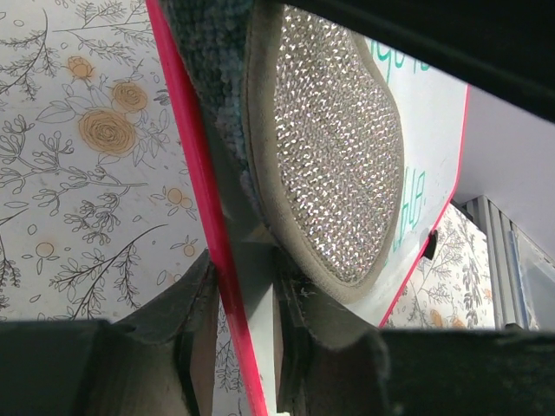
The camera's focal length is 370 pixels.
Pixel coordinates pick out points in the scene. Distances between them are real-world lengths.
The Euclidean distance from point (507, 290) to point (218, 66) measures 56.5cm.
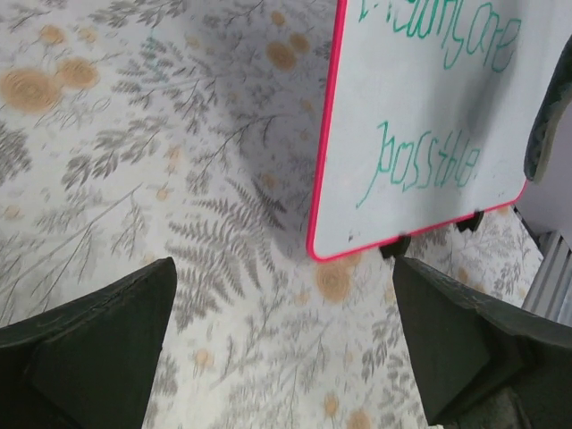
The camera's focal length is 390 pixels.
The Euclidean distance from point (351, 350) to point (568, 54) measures 33.8cm.
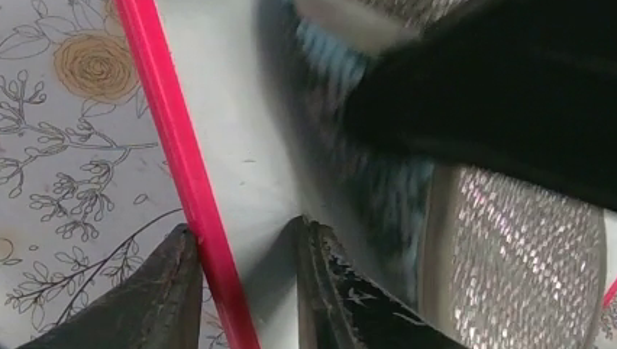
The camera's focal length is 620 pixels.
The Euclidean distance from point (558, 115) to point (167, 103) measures 7.0cm.
